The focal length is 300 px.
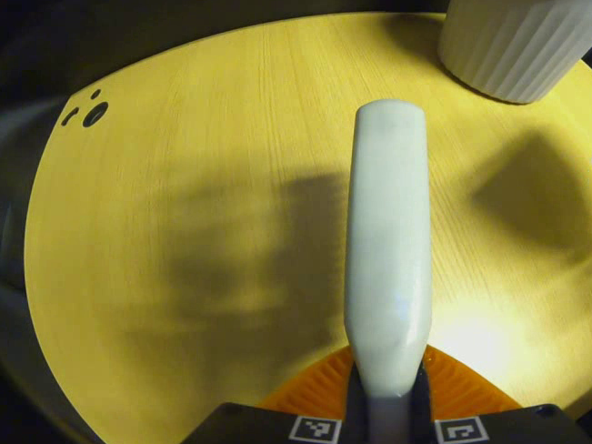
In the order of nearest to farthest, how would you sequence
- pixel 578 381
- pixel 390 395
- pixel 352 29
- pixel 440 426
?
pixel 440 426, pixel 390 395, pixel 578 381, pixel 352 29

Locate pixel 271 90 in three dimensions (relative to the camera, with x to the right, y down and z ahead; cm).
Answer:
(-3.6, -15.9, 28.9)

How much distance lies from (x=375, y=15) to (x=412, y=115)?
1.164ft

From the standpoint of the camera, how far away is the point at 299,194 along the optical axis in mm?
246

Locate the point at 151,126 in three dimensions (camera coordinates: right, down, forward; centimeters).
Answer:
(-18.2, -12.2, 30.2)

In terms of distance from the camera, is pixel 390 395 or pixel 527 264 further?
pixel 527 264

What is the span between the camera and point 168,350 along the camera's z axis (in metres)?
0.227

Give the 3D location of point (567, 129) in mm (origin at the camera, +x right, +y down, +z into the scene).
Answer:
(321, -134, 222)

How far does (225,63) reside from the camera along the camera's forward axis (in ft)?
1.039

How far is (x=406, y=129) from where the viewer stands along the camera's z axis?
0.117 m

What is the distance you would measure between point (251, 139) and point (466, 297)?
25.1cm

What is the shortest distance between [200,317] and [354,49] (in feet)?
1.195

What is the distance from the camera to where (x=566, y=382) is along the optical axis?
5.82 inches

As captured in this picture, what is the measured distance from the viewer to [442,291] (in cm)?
20.3

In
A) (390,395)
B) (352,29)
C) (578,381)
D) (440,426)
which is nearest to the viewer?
(440,426)

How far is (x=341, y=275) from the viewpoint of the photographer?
0.724 ft

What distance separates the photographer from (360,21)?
0.317 metres

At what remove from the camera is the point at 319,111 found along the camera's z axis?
0.271m

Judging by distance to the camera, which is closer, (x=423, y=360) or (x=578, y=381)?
(x=423, y=360)

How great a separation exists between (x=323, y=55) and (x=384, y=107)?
24.2 cm

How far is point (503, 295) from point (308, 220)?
0.181 meters

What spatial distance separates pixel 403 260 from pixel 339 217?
13.5 cm
